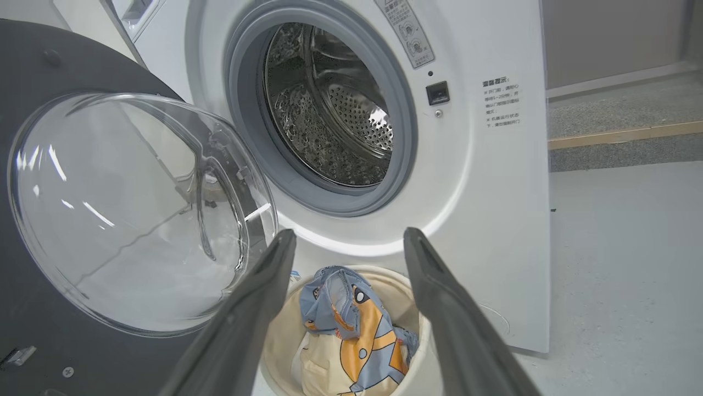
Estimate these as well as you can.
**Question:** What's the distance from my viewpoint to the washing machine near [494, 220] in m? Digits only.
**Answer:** 0.331

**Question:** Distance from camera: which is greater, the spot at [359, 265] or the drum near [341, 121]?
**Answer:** drum near [341, 121]

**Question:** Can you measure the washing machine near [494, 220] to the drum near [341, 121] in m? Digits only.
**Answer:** 0.541

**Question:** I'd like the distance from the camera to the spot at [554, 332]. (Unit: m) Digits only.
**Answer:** 0.481

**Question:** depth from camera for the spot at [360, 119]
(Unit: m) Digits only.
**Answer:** 0.747

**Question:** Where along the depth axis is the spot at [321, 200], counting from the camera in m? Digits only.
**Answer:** 0.518

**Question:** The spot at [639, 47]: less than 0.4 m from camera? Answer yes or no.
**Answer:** no

